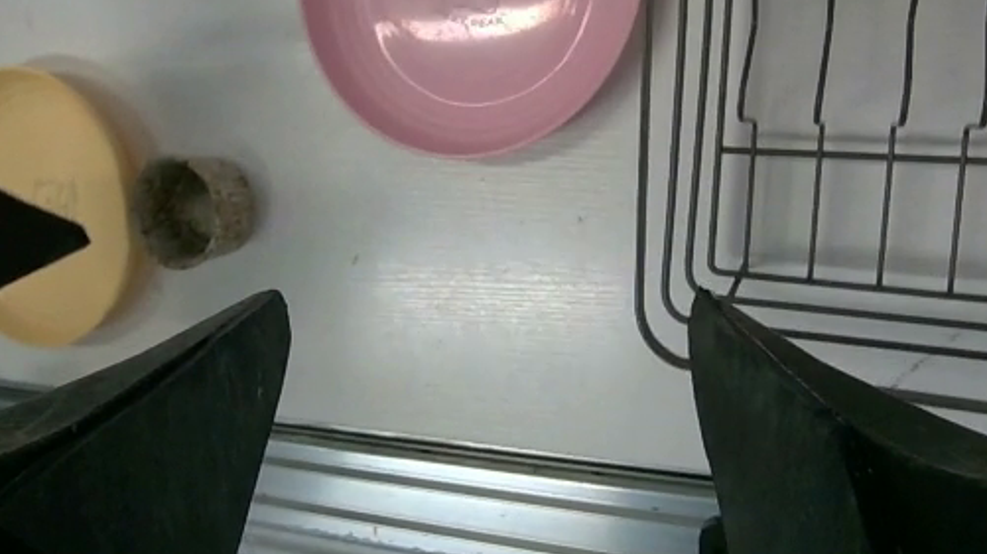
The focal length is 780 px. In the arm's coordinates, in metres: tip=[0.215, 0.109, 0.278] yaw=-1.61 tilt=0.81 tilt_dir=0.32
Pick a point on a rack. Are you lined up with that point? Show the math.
Rack: pixel (984, 300)
Where the gripper would land if lowered straight down: (691, 187)
Offset right in the picture ≈ 0.137 m
Offset up in the picture ≈ -0.049 m
Picture right, in the arm's axes = (cos(yaw), sin(yaw)) = (cos(-1.61), sin(-1.61)) = (-0.039, -0.999)
Picture up, in the arm's axes = (-sin(yaw), cos(yaw)) = (0.999, -0.039)
Move = offset right × picture right + offset up × picture up = 0.137 × (-0.039, -0.999) + (-0.049) × (0.999, -0.039) = (-0.054, -0.135) m
Goal = tip + move = (0.215, 0.109) + (-0.054, -0.135) = (0.161, -0.026) m
Length of the move = √((-0.054)² + (-0.135)²) = 0.145 m
Lined up (within 0.02 m)? 0.145 ≥ 0.02, so no
